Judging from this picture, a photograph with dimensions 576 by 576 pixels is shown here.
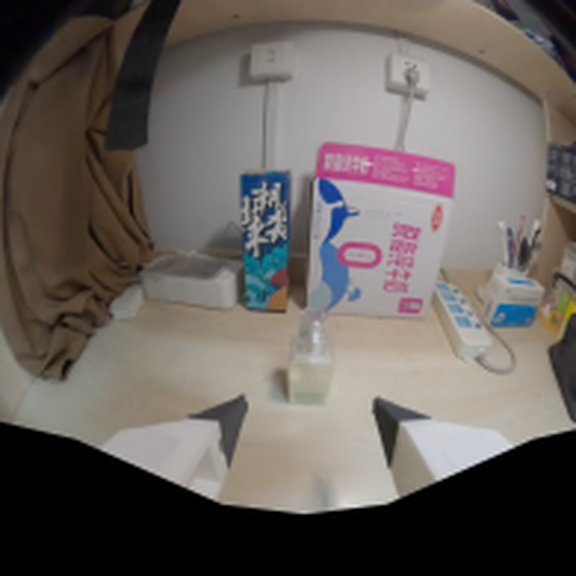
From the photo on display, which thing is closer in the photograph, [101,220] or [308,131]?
[101,220]

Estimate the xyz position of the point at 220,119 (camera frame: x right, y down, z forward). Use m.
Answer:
(-0.155, -0.366, 0.463)

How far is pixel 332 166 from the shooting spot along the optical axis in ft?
1.094

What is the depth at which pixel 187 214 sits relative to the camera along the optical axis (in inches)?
22.62

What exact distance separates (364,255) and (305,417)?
252 mm

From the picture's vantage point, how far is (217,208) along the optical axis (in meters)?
0.561

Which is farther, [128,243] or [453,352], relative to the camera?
[128,243]

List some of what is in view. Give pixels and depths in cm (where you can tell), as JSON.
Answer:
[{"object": "wooden desk", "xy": [152, 355], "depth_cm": 33.9}, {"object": "pink-and-white carton", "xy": [376, 231], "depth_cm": 36.7}, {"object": "small clear bottle", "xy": [311, 361]}]

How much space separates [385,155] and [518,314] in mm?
419

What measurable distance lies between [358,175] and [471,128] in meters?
0.384

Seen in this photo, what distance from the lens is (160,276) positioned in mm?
445

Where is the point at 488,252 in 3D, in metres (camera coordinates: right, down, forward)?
(0.527, -0.092, 0.524)

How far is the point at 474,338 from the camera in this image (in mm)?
328

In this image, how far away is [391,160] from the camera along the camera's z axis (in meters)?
0.316

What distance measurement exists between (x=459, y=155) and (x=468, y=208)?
0.132 metres

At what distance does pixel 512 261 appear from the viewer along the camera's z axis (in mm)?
387

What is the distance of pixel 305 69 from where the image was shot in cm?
39.2
